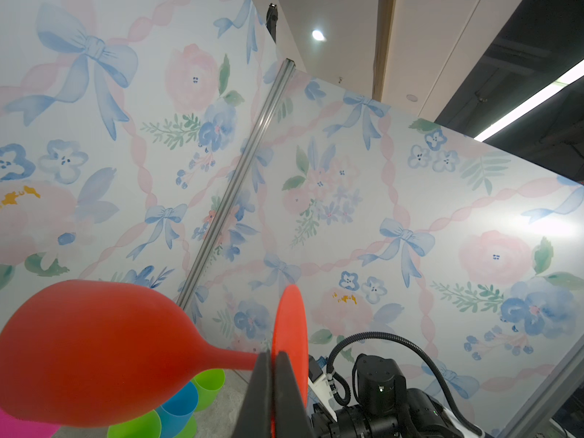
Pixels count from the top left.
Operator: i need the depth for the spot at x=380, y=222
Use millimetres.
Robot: about 763 mm
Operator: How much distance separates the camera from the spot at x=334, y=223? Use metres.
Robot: about 0.802 m
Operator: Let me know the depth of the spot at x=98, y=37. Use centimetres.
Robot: about 36.6 cm
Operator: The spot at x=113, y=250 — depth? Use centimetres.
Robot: about 56.3 cm
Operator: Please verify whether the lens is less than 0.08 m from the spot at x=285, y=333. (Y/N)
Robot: N
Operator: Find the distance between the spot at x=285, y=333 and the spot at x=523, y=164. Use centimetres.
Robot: about 82.6 cm
